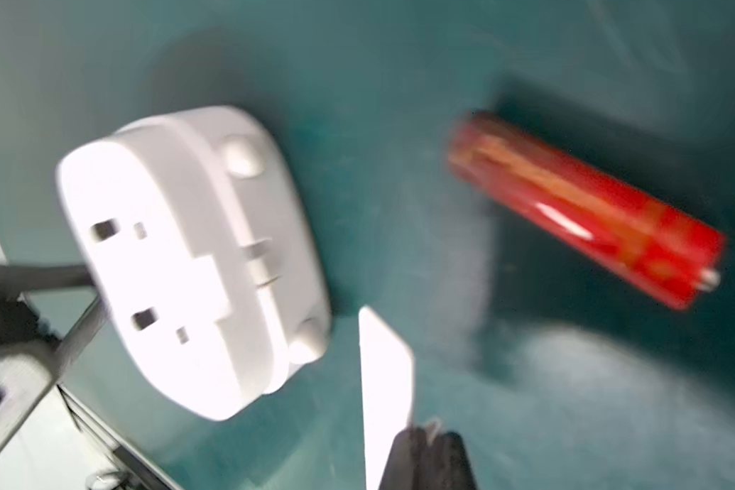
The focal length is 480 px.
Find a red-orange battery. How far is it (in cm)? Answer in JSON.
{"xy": [627, 230], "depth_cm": 7.9}
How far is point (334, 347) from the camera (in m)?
0.17
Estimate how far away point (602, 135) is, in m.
0.09
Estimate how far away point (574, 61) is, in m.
0.09
